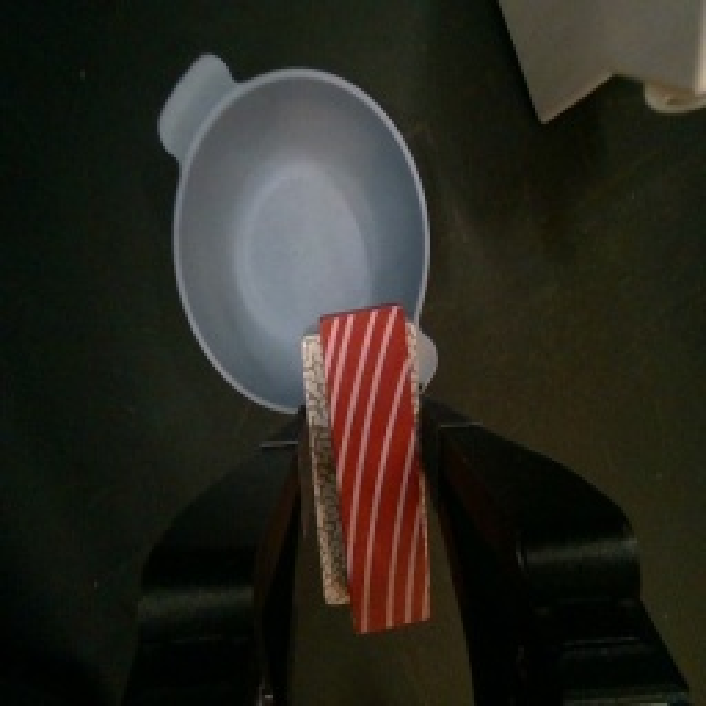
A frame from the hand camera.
<question>How far is the spot at x=613, y=255 from the pale blue round bowl located at x=299, y=233 (centimeters)?</question>
<answer>17.3 centimeters</answer>
<question>What distance is the spot at x=97, y=563 from the camera at (centimeters)?</question>
<answer>25.5 centimeters</answer>
<question>Work out how far the spot at x=252, y=335 is from the spot at x=84, y=492. I need it in centimeters.</question>
<answer>12.6 centimeters</answer>
<question>Depth reading at the pale blue round bowl located at x=299, y=233 (centimeters)?</question>
<answer>23.1 centimeters</answer>
<question>Tell me how far into the scene the spot at x=674, y=274 sits, measured from the camera. I need it in centimeters.</question>
<answer>24.0 centimeters</answer>
<question>Checking: how far is the spot at x=252, y=335 from my camera right now (centimeters)?</question>
<answer>22.8 centimeters</answer>
<question>The spot at x=649, y=117 — depth (centimeters)?</question>
<answer>22.9 centimeters</answer>
<question>How far off is the spot at x=679, y=277 from whoever took this picture (centimeters)?</question>
<answer>24.0 centimeters</answer>
